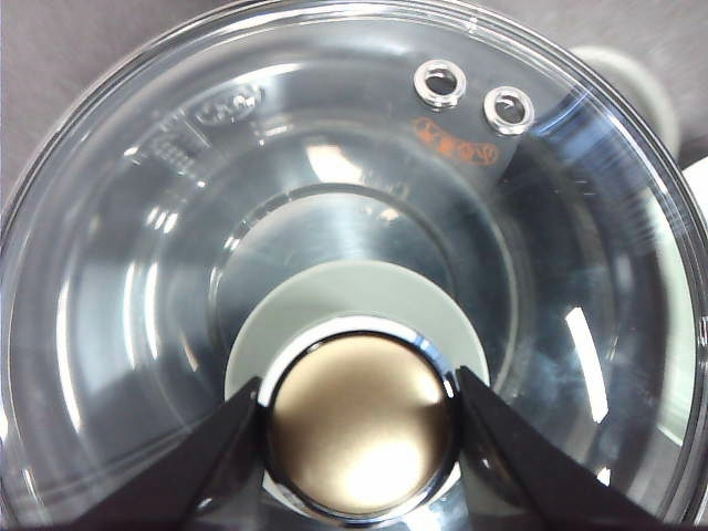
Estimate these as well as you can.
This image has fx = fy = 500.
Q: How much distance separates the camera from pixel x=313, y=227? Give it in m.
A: 0.278 metres
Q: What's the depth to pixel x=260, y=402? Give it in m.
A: 0.110 metres
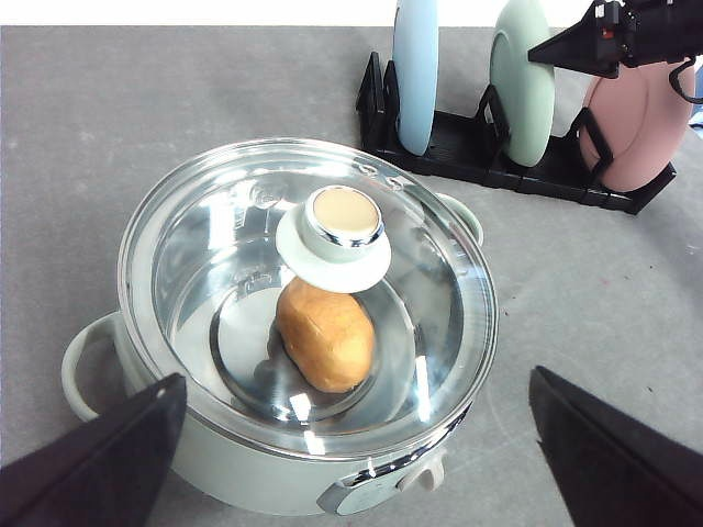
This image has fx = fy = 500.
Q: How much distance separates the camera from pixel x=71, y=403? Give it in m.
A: 0.256 metres
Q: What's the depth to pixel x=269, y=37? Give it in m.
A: 0.738 metres
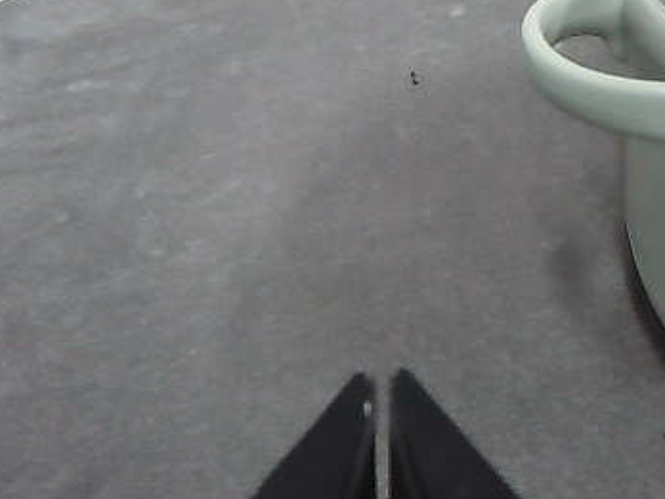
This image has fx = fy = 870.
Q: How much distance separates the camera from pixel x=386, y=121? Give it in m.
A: 0.442 metres
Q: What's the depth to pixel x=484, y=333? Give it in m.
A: 0.305 metres
